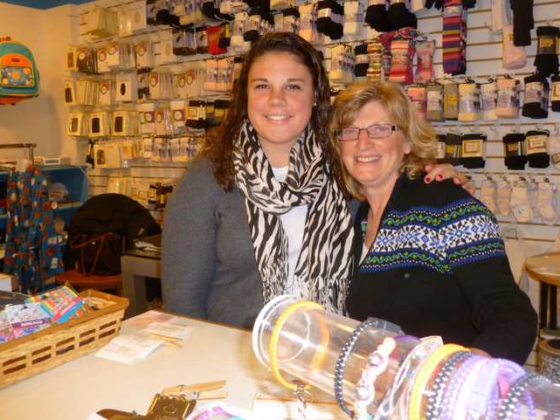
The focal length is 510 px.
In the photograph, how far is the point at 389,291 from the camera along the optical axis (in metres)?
1.51

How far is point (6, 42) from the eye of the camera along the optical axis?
492 centimetres

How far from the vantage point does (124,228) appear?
4516mm

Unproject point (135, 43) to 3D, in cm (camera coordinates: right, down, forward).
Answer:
(-150, -174, 531)

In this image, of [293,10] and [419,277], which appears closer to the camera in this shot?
[419,277]

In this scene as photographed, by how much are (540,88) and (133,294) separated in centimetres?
314

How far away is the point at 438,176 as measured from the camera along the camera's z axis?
1.52m

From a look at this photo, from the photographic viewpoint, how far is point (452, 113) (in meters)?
3.51

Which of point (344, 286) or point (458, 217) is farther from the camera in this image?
point (344, 286)

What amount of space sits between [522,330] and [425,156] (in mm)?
700

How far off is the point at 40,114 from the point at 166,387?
571 centimetres

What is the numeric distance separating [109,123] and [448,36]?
144 inches

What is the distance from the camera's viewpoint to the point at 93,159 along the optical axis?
5704 mm

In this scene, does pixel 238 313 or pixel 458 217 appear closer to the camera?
pixel 458 217

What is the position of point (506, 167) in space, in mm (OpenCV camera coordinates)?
(1566, -296, 3512)

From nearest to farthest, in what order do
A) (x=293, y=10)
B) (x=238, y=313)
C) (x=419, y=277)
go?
1. (x=419, y=277)
2. (x=238, y=313)
3. (x=293, y=10)

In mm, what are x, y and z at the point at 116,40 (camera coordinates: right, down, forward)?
(-1768, -1835, 5523)

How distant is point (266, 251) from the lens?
1707mm

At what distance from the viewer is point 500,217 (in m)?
3.60

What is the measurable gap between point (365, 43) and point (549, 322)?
235cm

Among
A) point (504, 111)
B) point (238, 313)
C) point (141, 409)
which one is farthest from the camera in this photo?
point (504, 111)

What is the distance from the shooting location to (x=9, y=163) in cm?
495

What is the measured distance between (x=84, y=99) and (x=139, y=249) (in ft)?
8.47
